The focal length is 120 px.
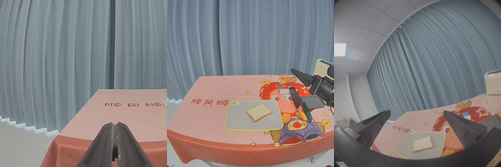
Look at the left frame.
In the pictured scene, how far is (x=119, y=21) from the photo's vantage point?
3.615 feet

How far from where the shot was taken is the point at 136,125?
0.278 m

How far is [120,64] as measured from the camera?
117.4 cm

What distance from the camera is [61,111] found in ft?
4.891

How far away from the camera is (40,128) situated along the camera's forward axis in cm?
163.2

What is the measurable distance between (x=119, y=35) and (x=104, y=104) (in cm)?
94.1

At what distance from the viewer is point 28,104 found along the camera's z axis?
5.360 ft

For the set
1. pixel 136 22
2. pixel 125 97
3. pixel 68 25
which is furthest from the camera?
pixel 68 25

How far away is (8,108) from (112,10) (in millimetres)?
2110

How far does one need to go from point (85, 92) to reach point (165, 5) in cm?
143.3

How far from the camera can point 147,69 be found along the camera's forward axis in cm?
113.9

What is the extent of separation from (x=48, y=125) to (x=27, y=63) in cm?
88.0

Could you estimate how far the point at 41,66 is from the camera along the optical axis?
1.488m

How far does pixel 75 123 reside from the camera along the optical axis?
31.8 centimetres

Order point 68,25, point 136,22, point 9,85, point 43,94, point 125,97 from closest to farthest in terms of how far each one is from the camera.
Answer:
point 125,97
point 136,22
point 68,25
point 43,94
point 9,85

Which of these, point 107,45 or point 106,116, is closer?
point 106,116

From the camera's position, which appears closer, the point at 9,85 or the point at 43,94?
the point at 43,94

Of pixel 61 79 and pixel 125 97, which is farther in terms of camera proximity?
pixel 61 79

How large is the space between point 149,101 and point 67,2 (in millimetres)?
1481

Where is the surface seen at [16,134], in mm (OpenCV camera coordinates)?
(-938, 709, 1481)

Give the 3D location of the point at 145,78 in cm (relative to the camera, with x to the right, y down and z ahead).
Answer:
(68.5, -4.2, 116.1)

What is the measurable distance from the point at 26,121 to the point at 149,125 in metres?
1.779

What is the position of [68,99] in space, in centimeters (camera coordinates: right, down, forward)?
(-18.7, 19.7, 144.9)
